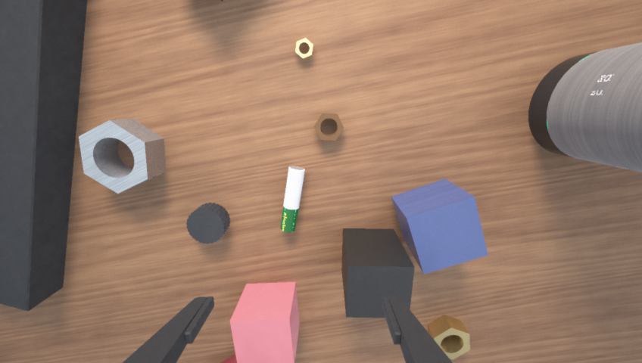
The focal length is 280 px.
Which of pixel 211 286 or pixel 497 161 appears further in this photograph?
pixel 211 286

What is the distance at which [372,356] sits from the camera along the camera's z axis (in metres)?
0.225

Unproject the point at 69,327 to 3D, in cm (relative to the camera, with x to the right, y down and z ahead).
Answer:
(-20.3, 11.8, 22.3)

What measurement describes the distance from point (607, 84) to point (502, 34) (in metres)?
0.060

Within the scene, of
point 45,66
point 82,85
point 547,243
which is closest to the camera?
point 45,66

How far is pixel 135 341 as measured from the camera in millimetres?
225

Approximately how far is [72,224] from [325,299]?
0.192 m

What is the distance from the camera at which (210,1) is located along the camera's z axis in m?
0.159

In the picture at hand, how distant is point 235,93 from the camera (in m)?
0.173

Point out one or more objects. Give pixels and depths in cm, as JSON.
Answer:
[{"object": "cap", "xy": [208, 223], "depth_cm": 18.3}, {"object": "nut", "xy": [331, 135], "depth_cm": 17.0}, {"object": "battery", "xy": [292, 198], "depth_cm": 17.9}, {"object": "cube", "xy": [440, 225], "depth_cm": 15.3}, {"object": "block", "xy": [374, 271], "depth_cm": 15.0}]

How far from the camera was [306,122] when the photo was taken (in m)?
0.176

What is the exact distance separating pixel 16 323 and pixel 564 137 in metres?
0.410

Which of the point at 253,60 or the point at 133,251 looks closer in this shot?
the point at 253,60

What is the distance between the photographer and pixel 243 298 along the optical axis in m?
0.193

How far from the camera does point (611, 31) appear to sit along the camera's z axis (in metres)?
0.160

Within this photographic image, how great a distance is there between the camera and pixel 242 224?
19.6 centimetres

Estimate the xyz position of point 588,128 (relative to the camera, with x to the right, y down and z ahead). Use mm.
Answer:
(130, -26, 135)
